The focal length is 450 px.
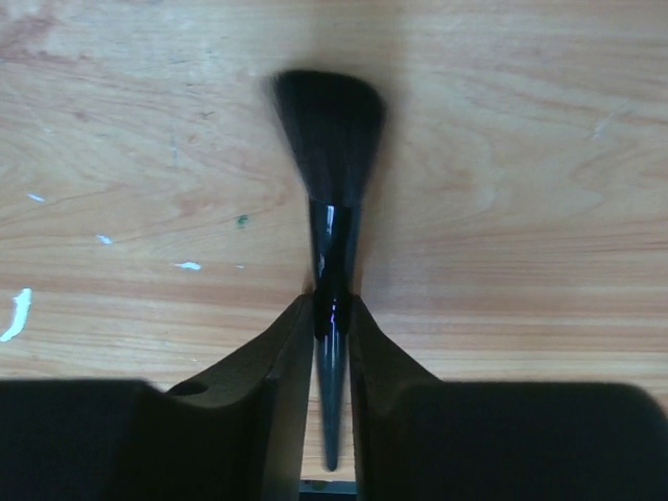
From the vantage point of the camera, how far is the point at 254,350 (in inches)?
3.83

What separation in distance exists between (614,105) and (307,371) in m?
0.10

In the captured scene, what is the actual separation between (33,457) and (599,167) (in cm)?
13.3

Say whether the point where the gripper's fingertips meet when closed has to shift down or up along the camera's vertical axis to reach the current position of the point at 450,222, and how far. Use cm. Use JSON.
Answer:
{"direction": "up", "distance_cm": 2.7}

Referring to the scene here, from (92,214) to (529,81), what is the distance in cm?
12.5

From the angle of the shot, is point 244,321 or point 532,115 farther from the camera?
point 244,321

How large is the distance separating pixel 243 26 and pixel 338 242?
61mm

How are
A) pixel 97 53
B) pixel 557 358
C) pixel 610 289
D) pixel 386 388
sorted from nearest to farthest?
pixel 386 388
pixel 97 53
pixel 610 289
pixel 557 358

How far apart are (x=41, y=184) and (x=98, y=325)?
0.06 metres

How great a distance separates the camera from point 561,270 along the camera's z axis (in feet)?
0.46

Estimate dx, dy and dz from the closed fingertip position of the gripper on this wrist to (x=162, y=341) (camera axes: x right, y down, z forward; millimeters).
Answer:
(-61, 15, 17)

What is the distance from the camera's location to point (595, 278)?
0.464 ft

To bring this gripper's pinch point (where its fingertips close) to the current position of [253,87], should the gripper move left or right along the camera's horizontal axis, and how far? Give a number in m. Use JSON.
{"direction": "left", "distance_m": 0.018}

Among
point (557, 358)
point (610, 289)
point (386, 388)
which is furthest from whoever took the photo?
point (557, 358)

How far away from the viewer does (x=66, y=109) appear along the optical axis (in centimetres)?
11.5

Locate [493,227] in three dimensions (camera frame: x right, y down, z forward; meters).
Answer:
(0.047, -0.007, 0.131)

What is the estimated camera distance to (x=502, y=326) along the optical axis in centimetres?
15.6

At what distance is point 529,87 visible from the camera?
0.351 feet

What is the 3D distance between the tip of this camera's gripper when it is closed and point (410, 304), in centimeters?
2.8

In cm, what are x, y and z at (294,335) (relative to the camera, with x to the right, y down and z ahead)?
(-0.9, 2.0, 10.7)

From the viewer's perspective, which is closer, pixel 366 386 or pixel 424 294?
pixel 366 386

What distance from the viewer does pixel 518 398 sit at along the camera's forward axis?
0.107ft

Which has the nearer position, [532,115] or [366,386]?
[366,386]

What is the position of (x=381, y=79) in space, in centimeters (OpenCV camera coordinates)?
(1.2, -4.1, 10.7)

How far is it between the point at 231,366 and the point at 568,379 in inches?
5.62

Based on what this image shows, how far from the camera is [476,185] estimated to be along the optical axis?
0.404 feet

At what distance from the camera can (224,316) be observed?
0.16m
